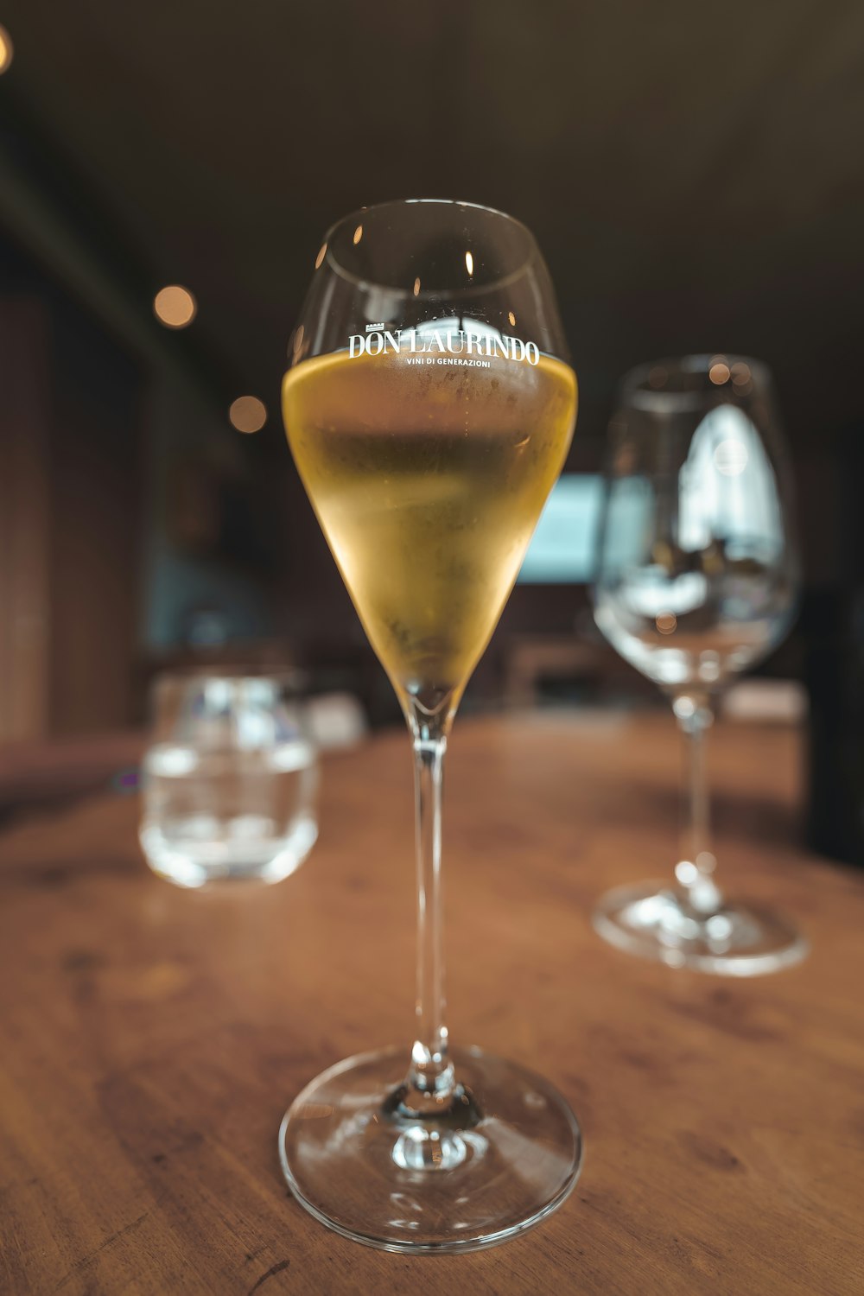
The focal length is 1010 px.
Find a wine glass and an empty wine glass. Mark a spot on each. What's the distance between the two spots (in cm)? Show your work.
Wine glass: pixel (428, 604), depth ≈ 23.8 cm
Empty wine glass: pixel (697, 614), depth ≈ 37.0 cm
Gap across the image ≈ 9.8 cm
Depth gap = 37.0 - 23.8 = 13.2 cm
Distance = sqrt(gap across the image^2 + depth gap^2) = sqrt(9.8^2 + 13.2^2) = 16.4 cm
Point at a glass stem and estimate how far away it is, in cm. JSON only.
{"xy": [429, 915], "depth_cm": 24.3}
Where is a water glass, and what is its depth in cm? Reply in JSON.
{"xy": [228, 780], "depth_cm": 40.2}
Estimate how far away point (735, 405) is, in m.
0.375
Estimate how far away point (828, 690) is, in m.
0.410
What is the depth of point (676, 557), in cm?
36.8
